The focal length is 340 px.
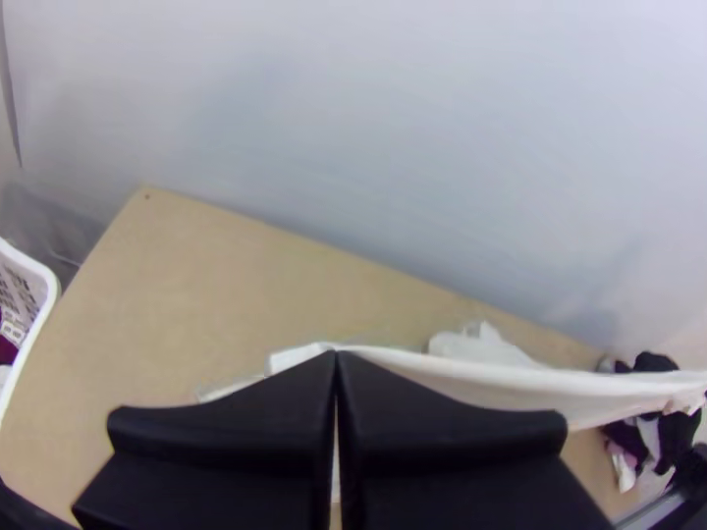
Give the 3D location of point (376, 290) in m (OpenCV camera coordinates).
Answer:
(0.036, 0.039, 0.528)

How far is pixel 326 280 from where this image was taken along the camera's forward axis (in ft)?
1.648

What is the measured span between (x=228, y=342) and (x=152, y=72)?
37.9 centimetres

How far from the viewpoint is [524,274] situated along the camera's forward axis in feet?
1.918

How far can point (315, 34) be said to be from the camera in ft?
1.048

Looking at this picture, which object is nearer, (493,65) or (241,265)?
(493,65)

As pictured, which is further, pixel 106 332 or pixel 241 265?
pixel 241 265

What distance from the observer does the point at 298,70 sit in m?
0.354

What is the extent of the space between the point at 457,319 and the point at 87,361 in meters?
0.551

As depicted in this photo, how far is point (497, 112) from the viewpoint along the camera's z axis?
370 mm

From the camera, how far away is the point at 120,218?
428mm

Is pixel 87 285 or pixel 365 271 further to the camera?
pixel 365 271

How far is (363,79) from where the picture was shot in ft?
1.182

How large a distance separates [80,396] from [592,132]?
0.732 meters

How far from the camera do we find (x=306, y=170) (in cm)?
46.5

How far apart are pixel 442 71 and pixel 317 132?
7.02 inches

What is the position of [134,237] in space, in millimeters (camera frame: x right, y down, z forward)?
(-319, -43, 420)
